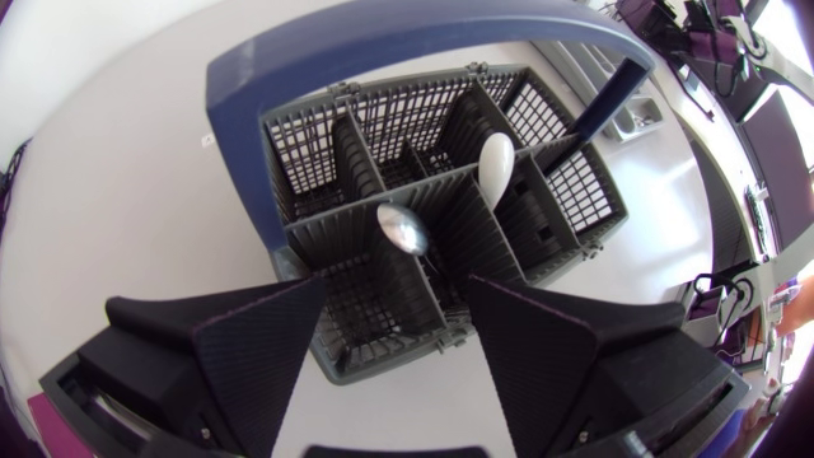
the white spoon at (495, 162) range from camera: 0.152 meters
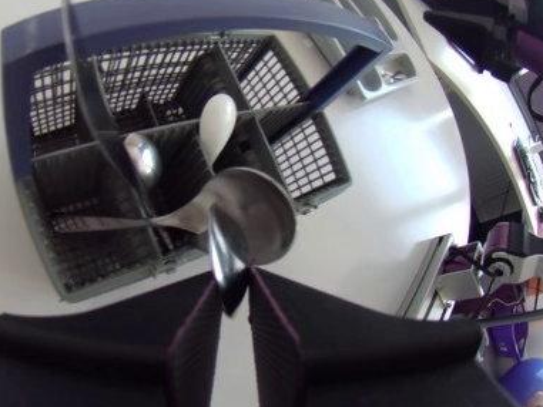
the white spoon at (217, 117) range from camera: 0.192 meters
